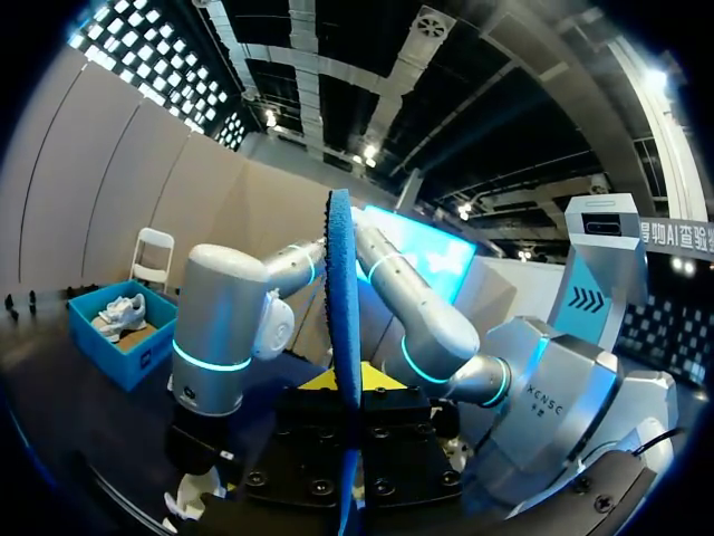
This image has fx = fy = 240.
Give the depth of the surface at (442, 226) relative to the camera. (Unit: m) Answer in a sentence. In this image, the depth of the surface at (442, 226) is roughly 7.782 m.
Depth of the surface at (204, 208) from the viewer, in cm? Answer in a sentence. Along the camera's viewing axis, the surface at (204, 208) is 218.9 cm out.
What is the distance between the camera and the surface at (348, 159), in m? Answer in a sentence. The range from the camera to the surface at (348, 159) is 7.135 m.
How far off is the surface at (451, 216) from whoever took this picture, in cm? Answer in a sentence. The surface at (451, 216) sits 758.5 cm from the camera.
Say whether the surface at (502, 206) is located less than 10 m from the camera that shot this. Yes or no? Yes.
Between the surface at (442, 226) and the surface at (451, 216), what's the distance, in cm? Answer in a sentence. A straight line from the surface at (442, 226) to the surface at (451, 216) would be 48.7 cm long.
